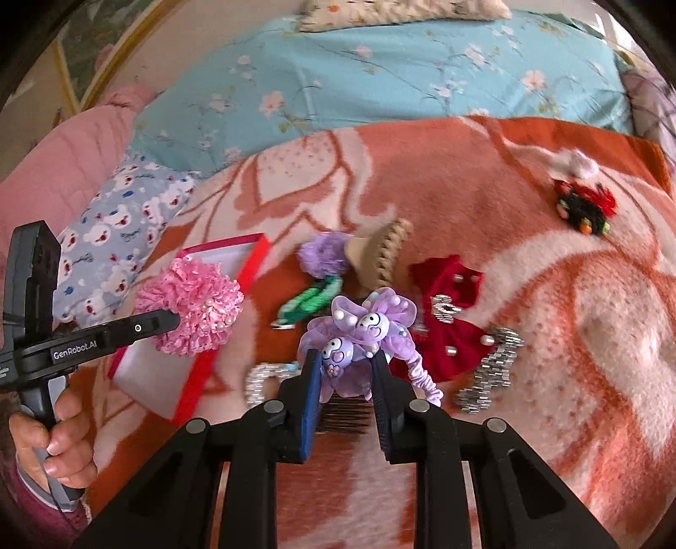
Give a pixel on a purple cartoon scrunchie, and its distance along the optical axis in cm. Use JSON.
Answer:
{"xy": [363, 327], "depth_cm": 12.1}

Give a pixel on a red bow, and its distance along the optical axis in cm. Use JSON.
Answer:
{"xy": [448, 304], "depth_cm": 20.2}

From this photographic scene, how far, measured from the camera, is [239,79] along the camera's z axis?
402 mm

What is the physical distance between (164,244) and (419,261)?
60.8cm

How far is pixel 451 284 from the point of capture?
21.6cm

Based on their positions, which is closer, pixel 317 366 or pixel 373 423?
pixel 317 366

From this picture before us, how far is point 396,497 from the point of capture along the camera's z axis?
119 mm

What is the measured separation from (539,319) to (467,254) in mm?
104

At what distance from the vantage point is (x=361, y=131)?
0.427 meters

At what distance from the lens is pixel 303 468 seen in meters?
0.154

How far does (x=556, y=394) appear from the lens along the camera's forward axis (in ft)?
0.396

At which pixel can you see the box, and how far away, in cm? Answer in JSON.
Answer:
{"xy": [249, 270], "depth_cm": 33.5}

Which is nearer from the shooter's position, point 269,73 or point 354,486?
point 354,486

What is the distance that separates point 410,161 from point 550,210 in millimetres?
246

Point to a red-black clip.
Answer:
[585, 207]

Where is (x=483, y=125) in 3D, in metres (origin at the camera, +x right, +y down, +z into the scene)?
(0.263, -0.310, 0.366)

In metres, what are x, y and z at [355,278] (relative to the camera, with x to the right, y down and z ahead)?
(0.015, -0.013, 0.298)

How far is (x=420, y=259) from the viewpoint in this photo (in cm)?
27.2

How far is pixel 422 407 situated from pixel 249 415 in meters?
0.057

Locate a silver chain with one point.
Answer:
(492, 368)

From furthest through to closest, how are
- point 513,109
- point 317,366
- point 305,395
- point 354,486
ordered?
1. point 513,109
2. point 354,486
3. point 317,366
4. point 305,395

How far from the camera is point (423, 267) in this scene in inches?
9.40

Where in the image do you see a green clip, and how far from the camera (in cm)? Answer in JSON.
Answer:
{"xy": [309, 304], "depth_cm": 27.7}
